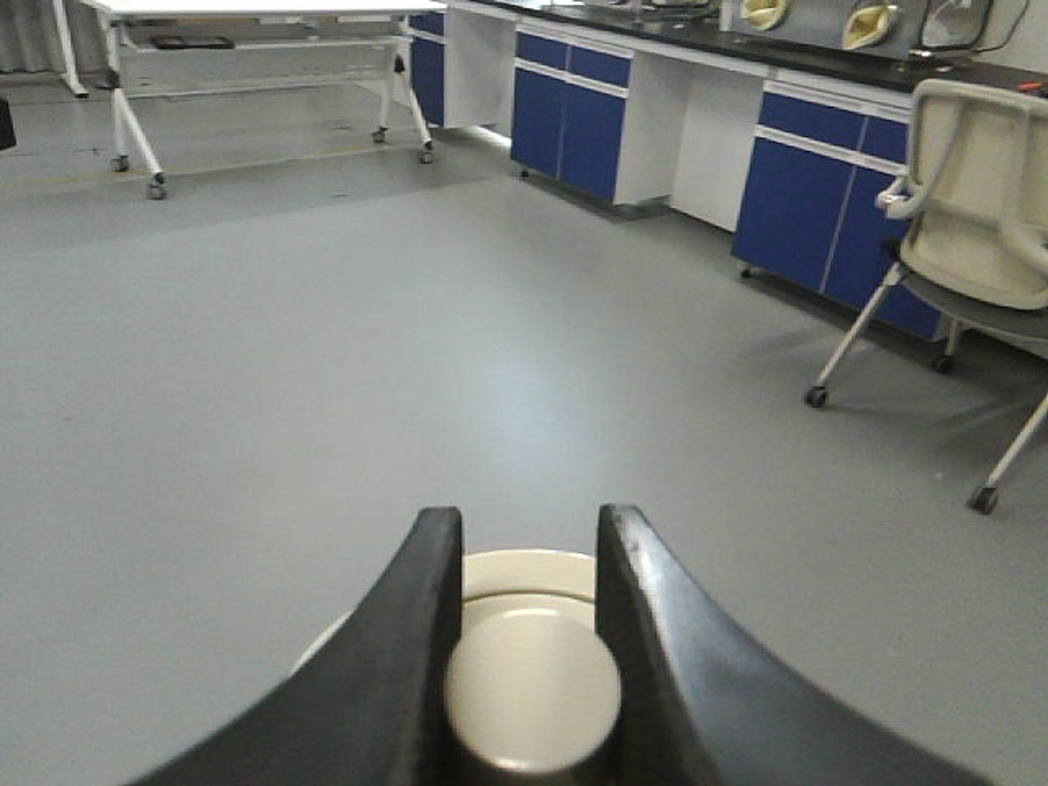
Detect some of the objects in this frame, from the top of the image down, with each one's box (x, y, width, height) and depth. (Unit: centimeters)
blue cabinet: [408, 13, 37, 113]; 438.9 cm
blue cabinet: [511, 31, 119, 170]; 351.5 cm
beige mesh chair: [806, 80, 242, 434]; 174.2 cm
blue cabinet: [734, 85, 206, 254]; 264.3 cm
cream round plate: [462, 549, 134, 86]; 14.0 cm

